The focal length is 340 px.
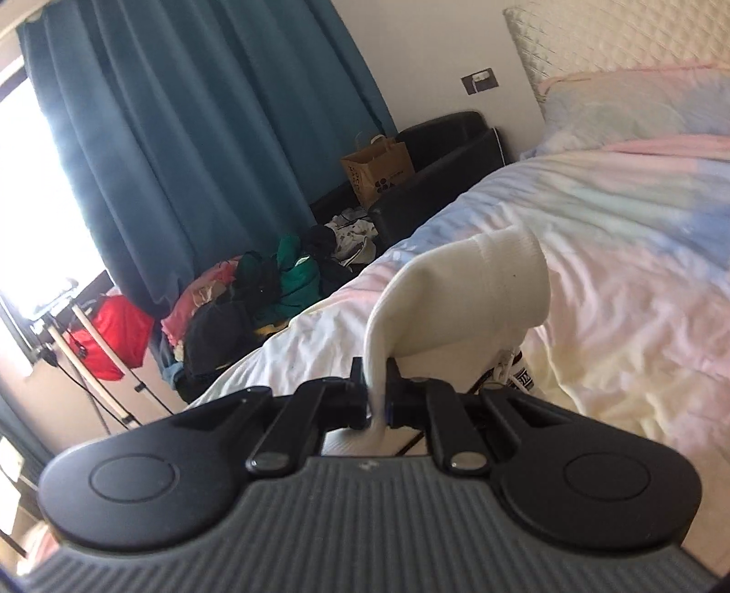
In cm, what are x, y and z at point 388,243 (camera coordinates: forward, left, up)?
(110.7, -5.6, 12.7)

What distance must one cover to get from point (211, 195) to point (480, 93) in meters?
1.255

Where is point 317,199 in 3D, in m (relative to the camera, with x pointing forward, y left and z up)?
(1.621, 0.264, 0.407)

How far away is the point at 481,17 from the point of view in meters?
0.960

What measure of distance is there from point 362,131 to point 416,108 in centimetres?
31.6

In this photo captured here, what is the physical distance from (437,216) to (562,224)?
11.65 inches

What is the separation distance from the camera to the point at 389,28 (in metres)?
1.327

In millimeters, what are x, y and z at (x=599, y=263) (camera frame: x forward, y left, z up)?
(381, -304, 25)

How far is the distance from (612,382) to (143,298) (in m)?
1.544

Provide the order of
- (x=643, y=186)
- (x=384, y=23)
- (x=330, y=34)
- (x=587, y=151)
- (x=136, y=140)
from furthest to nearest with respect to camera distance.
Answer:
1. (x=330, y=34)
2. (x=384, y=23)
3. (x=136, y=140)
4. (x=587, y=151)
5. (x=643, y=186)

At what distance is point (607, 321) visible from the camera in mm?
313

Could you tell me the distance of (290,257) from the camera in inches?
45.42

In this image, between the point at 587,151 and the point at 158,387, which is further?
the point at 158,387

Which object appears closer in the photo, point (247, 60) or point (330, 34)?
point (247, 60)

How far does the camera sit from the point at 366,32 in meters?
1.443

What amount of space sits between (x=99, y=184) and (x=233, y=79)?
0.766 meters

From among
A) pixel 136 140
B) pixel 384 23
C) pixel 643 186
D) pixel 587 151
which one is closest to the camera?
pixel 643 186

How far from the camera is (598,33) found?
618 mm

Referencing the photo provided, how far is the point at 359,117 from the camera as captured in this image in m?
1.684

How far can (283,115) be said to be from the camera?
4.801ft

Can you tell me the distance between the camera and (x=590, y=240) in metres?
0.426

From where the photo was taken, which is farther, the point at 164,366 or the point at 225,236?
the point at 225,236

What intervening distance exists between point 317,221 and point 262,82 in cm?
75.5
